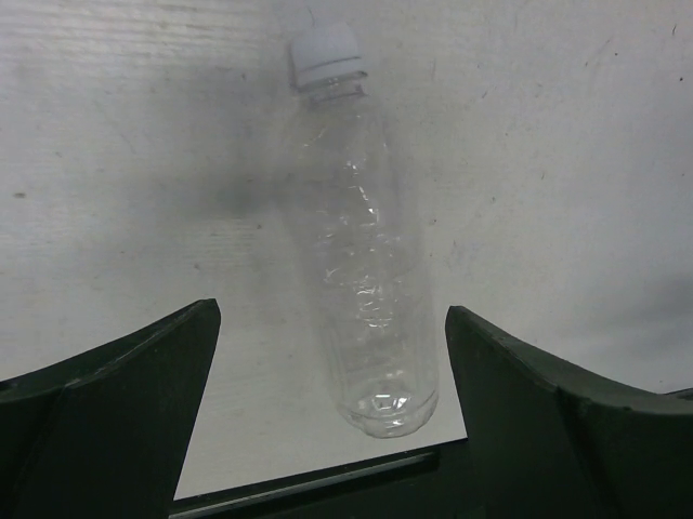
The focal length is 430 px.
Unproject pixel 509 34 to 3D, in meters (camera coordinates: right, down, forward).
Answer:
(0.090, -0.125, 0.229)

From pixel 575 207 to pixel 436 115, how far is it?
0.427 feet

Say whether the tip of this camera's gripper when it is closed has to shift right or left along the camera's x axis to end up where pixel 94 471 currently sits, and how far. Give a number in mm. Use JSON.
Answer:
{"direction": "left", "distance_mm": 42}

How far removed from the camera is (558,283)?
316 millimetres

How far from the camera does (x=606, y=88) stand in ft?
0.860

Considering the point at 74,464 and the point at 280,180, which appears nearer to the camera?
the point at 74,464

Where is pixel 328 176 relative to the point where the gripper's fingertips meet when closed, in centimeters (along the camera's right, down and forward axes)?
(-0.3, -6.4, 8.1)

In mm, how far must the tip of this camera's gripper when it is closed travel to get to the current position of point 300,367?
136

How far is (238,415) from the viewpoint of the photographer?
0.275 m

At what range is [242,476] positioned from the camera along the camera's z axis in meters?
0.297

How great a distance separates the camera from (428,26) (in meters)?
0.215

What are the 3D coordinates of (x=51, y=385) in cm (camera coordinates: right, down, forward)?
(-5.2, 2.2, 7.5)

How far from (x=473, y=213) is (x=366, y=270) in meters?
0.077

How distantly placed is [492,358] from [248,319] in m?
0.173

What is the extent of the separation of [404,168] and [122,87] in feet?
0.476

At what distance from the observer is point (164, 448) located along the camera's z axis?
0.354ft

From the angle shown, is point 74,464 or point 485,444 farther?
point 485,444

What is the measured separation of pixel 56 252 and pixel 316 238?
0.426 feet

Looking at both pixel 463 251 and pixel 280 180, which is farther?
pixel 463 251

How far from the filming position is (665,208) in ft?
1.049

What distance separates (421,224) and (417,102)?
0.232 ft

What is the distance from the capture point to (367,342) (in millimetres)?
283

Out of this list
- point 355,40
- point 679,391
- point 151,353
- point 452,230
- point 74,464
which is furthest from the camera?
point 679,391

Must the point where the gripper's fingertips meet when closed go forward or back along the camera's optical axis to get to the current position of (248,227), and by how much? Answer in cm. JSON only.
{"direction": "forward", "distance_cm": 7.9}

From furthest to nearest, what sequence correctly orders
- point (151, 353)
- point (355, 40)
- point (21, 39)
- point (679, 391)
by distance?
point (679, 391)
point (355, 40)
point (21, 39)
point (151, 353)

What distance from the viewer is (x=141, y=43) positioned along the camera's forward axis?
181 millimetres

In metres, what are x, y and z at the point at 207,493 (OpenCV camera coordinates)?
(-0.095, 0.159, 0.293)
